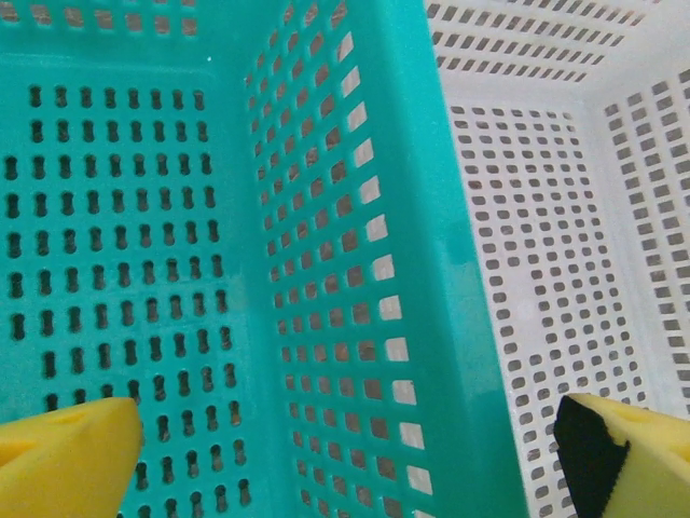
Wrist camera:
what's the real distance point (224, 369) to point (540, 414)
176 mm.
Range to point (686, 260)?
254 mm.
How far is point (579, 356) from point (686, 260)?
86 mm.
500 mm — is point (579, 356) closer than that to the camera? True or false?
True.
